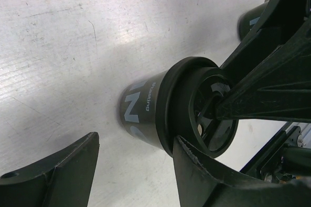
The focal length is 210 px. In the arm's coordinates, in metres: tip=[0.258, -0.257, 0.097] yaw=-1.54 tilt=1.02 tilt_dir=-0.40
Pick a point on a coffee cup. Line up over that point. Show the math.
Coffee cup: at (143, 107)
Where the gripper would land: (94, 130)
Gap right in the picture ≈ 0.018 m
Gap up in the picture ≈ 0.023 m
Picture right, in the arm's axes = (cos(yaw), sin(yaw)) = (cos(-1.54), sin(-1.54)) = (0.031, -1.000)
Picture up, in the arm's axes = (-sin(yaw), cos(yaw)) = (1.000, 0.031)
Move = gap right × picture right + gap up × picture up = 0.018 × (0.031, -1.000) + 0.023 × (1.000, 0.031) = (0.024, -0.017) m
Target = tip + move = (0.258, -0.257) + (0.024, -0.017) = (0.282, -0.274) m
Distance to move = √(0.024² + (-0.017)²) = 0.029 m
Lined up before moving (within 0.02 m)? 0.029 ≥ 0.02, so no
